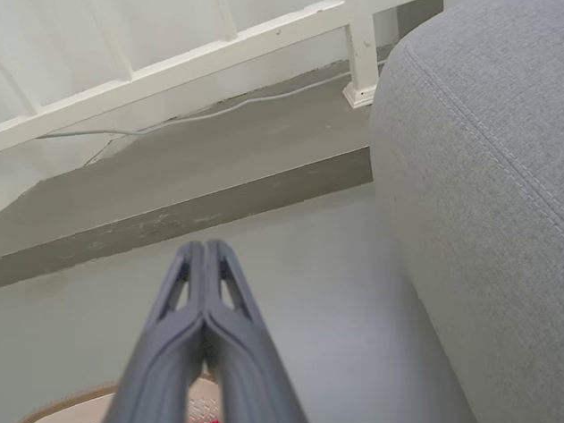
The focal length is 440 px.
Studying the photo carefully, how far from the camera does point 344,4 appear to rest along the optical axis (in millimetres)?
740

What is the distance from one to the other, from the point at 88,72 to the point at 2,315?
0.578 m

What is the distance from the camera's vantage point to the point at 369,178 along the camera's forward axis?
0.796m

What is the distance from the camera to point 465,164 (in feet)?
1.091

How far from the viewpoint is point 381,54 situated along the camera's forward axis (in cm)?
99.6

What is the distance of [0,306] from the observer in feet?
2.556

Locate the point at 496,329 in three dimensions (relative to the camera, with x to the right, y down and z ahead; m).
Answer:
(0.132, 0.075, 0.304)

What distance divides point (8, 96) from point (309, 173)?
66.7cm

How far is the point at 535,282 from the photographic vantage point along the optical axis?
265 millimetres

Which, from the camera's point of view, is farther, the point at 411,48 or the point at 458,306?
the point at 411,48

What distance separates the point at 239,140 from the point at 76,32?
1.477 feet

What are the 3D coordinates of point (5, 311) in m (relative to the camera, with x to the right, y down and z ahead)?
(-0.537, 0.198, 0.764)

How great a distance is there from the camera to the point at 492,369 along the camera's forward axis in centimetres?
32.3

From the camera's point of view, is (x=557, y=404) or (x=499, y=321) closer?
(x=557, y=404)

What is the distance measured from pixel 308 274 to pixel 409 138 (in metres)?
0.324

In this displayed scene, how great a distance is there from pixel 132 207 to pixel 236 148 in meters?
0.231

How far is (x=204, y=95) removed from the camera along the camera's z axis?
3.359 ft

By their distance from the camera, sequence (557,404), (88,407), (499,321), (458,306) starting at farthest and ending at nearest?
(88,407), (458,306), (499,321), (557,404)

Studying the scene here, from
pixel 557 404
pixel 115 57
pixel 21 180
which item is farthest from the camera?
pixel 21 180

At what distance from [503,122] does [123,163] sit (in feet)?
2.549

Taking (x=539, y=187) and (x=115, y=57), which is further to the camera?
(x=115, y=57)

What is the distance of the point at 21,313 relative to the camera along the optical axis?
75.0 cm

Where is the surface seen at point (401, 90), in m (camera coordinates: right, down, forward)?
(0.105, -0.109, 0.426)
